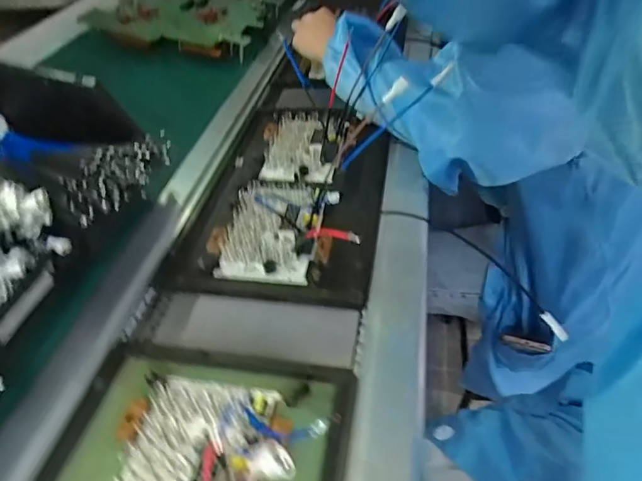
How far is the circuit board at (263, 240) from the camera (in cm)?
49.9
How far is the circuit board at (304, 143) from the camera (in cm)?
62.5
